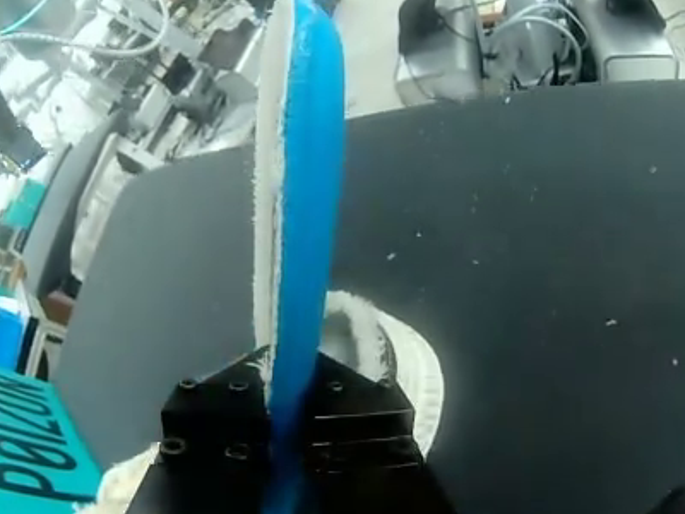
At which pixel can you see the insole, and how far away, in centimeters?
[291,194], 7.4 centimeters

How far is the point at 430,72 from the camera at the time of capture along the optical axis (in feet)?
2.690

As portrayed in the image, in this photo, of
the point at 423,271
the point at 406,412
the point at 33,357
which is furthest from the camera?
the point at 33,357

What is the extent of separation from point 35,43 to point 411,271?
47.3 cm

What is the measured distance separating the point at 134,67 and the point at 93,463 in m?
3.618

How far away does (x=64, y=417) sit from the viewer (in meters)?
0.346

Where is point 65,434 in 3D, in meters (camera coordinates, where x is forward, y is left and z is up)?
(0.306, 0.320, -0.231)

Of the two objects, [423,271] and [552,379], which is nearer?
[552,379]

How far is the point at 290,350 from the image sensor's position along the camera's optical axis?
0.273 feet

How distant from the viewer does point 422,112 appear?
0.225 metres

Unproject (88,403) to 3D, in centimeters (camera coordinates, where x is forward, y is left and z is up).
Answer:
(33.4, 29.6, -19.0)

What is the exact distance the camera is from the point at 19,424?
10.07 inches

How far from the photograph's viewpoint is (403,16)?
0.738m

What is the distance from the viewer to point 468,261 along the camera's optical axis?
0.173m

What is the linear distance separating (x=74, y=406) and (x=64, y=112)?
4.078 m

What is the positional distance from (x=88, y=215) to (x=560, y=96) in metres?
1.251

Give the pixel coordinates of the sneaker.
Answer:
(396, 353)

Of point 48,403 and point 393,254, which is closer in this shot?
point 393,254

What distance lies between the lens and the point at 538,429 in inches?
4.90
